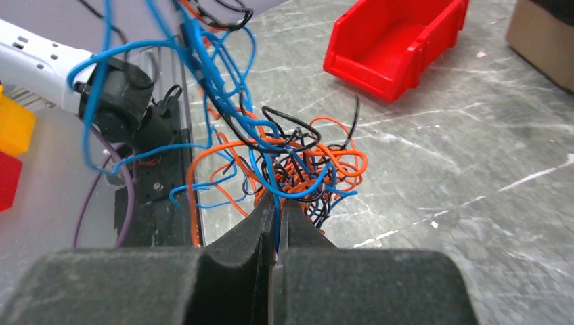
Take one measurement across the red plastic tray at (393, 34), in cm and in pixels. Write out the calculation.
Actual size: about 15.9 cm
Edges: (327, 51), (443, 51)
Size in the image = 443 - 327 = 116 px
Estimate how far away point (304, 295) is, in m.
0.030
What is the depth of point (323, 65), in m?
0.423
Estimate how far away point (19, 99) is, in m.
0.649
